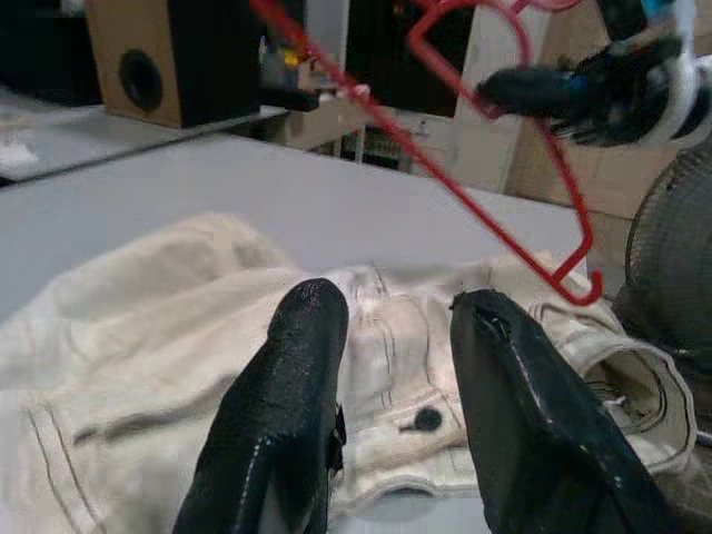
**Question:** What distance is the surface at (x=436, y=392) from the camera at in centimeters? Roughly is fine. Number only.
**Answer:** 33

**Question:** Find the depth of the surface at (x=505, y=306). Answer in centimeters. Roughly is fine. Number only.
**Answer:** 9

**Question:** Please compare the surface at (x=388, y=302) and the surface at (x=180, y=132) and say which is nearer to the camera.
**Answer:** surface at (x=388, y=302)

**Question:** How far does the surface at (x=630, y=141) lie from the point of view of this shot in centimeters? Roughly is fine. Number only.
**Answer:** 32

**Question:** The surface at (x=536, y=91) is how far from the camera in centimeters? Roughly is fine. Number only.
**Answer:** 30

